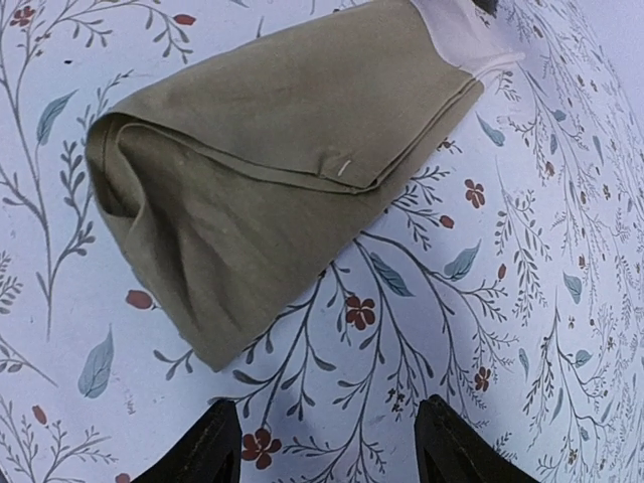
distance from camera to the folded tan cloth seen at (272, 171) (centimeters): 13.7
